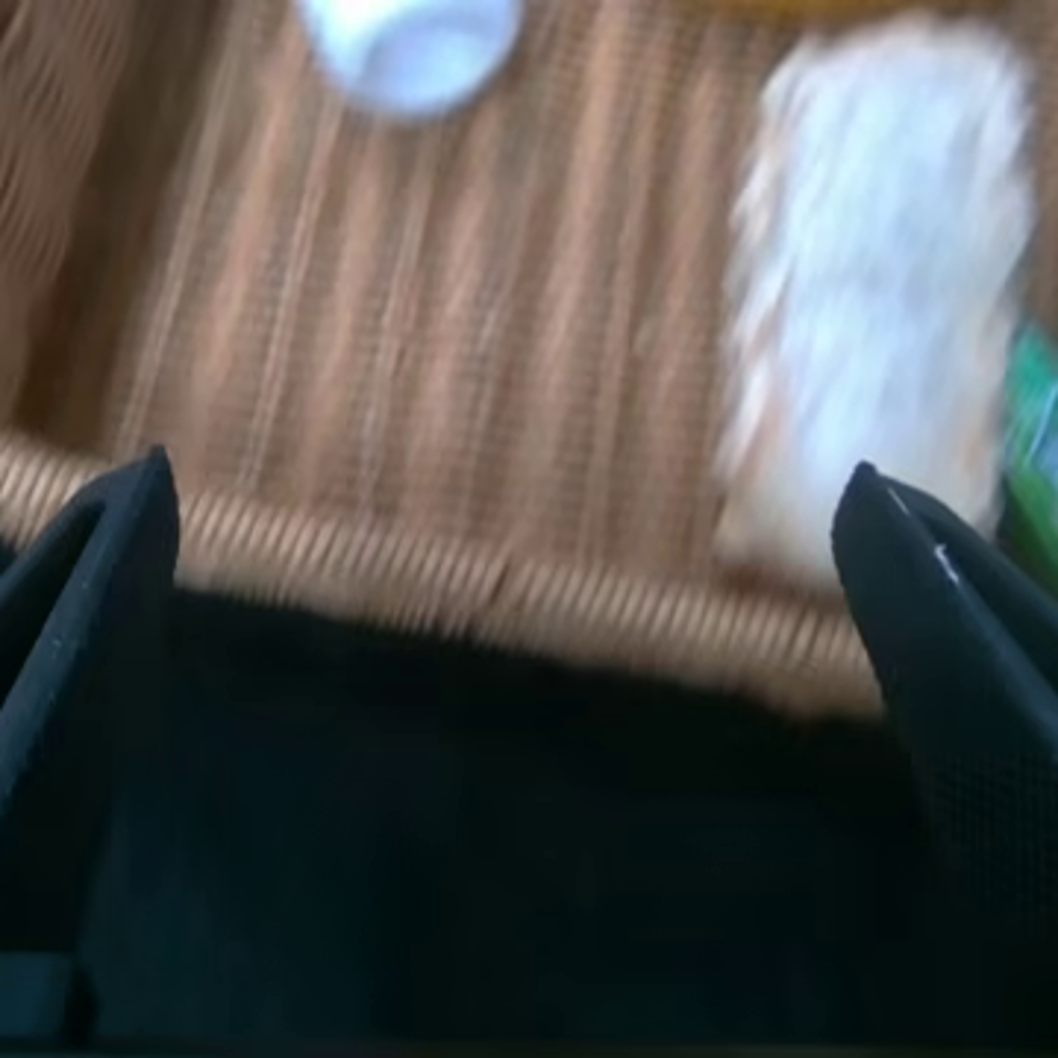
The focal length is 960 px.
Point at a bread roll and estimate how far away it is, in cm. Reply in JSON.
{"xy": [889, 195], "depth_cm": 20.8}
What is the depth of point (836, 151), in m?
0.214
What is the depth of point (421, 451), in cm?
24.2
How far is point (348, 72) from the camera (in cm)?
25.9
